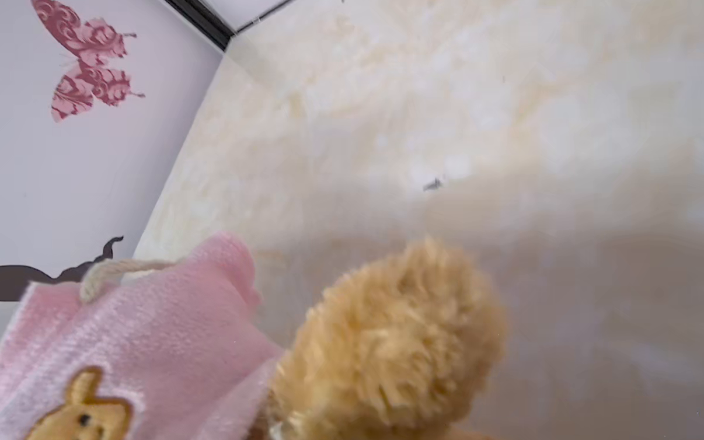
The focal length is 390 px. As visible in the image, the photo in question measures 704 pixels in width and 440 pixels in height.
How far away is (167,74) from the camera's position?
2.346ft

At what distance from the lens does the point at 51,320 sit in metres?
0.121

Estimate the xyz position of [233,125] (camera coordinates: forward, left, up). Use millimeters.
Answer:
(552, 167, 123)

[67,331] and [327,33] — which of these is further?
[327,33]

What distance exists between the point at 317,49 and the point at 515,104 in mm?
285

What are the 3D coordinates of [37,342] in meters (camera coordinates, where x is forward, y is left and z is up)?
(0.116, 0.098, -0.036)

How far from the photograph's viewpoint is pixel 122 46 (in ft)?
2.182

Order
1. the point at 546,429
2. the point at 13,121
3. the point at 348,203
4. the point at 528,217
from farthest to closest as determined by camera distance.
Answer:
1. the point at 13,121
2. the point at 348,203
3. the point at 528,217
4. the point at 546,429

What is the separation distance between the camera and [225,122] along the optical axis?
1.898ft

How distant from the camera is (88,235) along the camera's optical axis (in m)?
0.634

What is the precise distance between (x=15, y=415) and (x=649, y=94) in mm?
282

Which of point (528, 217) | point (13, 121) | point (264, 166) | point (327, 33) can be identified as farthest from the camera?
point (13, 121)

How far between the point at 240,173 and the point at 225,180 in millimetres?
34

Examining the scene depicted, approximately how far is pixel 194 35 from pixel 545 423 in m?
0.803

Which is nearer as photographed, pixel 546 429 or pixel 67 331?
pixel 67 331

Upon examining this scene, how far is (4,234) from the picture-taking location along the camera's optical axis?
0.560 m

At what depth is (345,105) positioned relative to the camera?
383 mm

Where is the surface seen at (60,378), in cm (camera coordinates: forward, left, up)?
(10.8, 8.5, -4.3)

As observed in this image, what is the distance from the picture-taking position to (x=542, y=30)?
0.265m

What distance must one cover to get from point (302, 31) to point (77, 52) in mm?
386

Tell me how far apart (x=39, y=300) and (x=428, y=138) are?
243 millimetres

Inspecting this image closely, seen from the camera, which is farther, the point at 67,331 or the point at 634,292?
the point at 634,292

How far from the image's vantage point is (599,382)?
0.164 metres
